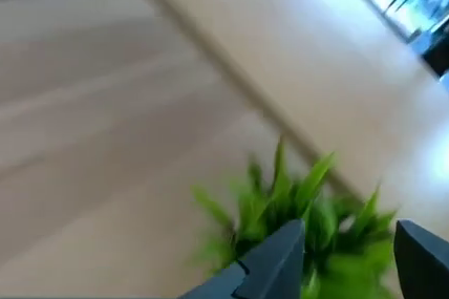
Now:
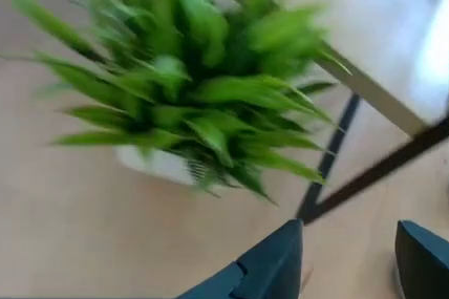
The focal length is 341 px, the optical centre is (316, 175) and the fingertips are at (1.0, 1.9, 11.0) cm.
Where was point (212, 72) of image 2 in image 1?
[325, 252]
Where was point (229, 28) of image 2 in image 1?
[336, 222]
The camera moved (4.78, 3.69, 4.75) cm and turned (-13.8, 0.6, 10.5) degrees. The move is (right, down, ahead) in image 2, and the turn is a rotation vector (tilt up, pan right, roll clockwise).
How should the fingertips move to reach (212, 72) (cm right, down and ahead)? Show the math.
Match in image 1: (325, 252)
Lens distortion: small
With the camera's turn undone = (325, 252) rotated by (13.8, -0.6, -10.5) degrees = (327, 167)
Parallax in x = 327 - 212 = 115 px
Pixels from centre = 327 - 316 = 11 px
Depth = (focal length * move right - pixels from centre * move ahead) / parallax = (341 * 4.78 - 11 * 4.75) / 115 = (1629.98 - 52.25) / 115 = 1577.73 / 115 = 13.7 cm
Right of the camera = (x - centre x) * depth / focal length = (212 - 316) * 13.7 / 341 = -4.2 cm
Down from the camera = (y - centre y) * depth / focal length = (72 - 175) * 13.7 / 341 = -4.1 cm
From the fingertips = (right, down, depth) - fingertips = (-4.2, -4.1, 13.7) - (1.0, 1.9, 11.0) = (-5.2, -6.0, 2.7) cm
Between the fingers? no
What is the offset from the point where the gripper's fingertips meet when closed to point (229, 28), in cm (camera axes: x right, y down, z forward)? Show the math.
Match in image 1: (336, 222)
Lens distortion: small
With the camera's turn undone = (336, 222) rotated by (13.8, -0.6, -10.5) degrees = (333, 136)
Parallax in y = 136 - 28 = 108 px
Pixels from centre = 136 - 175 = -39 px
Depth = (focal length * move down - pixels from centre * move ahead) / parallax = (341 * 3.69 - (-39) * 4.75) / 108 = (1258.29 - (-185.25)) / 108 = 1443.54 / 108 = 13.4 cm
Right of the camera = (x - centre x) * depth / focal length = (229 - 316) * 13.4 / 341 = -3.4 cm
Down from the camera = (y - centre y) * depth / focal length = (28 - 175) * 13.4 / 341 = -5.8 cm
From the fingertips = (right, down, depth) - fingertips = (-3.4, -5.8, 13.4) - (1.0, 1.9, 11.0) = (-4.4, -7.7, 2.4) cm
Between the fingers? no
